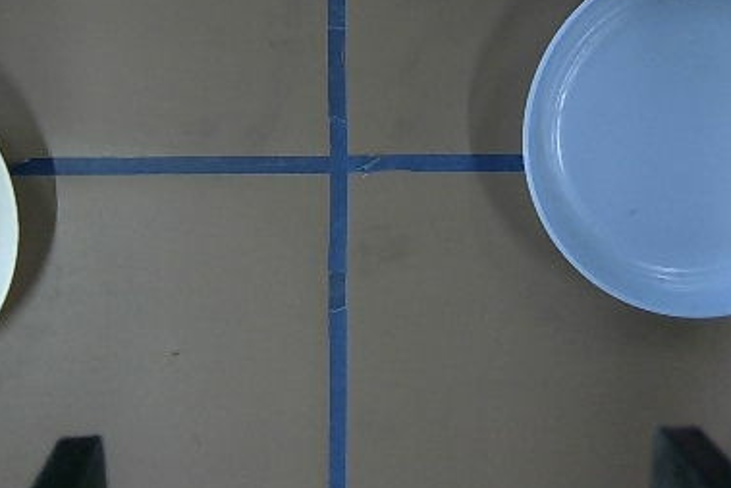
Query: What distance along the pointing axis separates the jaws from the blue plate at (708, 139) in inches? Reply in plain English.
Result: The forward distance from the fingertips along the approach axis to the blue plate is 13.9 inches.
Query: Which way must you shift to be aligned with the blue plate: left or right? Reply in plain English.
Result: Horizontally, the blue plate is offset from the gripper to the right.
Query: How far vertically does the blue plate sit from the gripper's forward line, in the gripper's own frame in inches? Reply in plain English.
Result: Relative to where the jaws point in the wrist view, the blue plate is 0.5 inches up.
